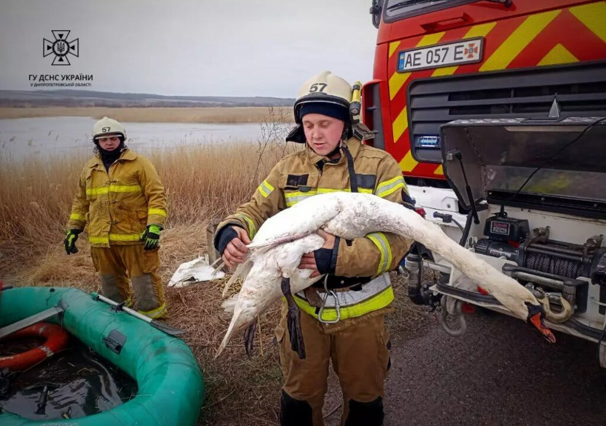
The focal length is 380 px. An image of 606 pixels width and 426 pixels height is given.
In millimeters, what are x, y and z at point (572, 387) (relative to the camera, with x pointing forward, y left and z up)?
(3029, -2161, -1402)

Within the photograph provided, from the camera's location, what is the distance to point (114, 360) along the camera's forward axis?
10.6 ft

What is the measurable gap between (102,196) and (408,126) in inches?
129

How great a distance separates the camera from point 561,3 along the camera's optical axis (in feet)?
8.34

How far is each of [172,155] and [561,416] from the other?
7.39m

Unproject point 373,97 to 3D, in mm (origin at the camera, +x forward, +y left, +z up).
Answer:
(3822, -709, 1170)

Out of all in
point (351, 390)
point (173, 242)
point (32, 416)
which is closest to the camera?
point (351, 390)

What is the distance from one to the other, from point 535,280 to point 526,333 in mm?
1888

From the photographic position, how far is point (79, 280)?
212 inches

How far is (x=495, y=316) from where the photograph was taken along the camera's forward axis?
13.6 feet

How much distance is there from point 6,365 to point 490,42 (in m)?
4.81

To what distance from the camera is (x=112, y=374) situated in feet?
11.3

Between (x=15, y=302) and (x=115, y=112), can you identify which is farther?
(x=115, y=112)

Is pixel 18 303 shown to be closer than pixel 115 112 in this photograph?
Yes

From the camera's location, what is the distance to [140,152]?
7867 millimetres

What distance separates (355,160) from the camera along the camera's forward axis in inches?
84.2

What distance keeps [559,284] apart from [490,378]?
133cm

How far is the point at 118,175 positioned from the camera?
4.09 m

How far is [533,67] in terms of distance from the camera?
2.71m

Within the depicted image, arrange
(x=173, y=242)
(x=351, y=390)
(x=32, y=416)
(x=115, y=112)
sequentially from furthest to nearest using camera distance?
1. (x=115, y=112)
2. (x=173, y=242)
3. (x=32, y=416)
4. (x=351, y=390)

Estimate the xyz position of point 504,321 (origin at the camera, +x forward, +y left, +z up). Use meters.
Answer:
(4.05, -2.16, -1.16)

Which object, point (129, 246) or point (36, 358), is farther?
point (129, 246)

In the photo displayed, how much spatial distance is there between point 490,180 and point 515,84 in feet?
2.44
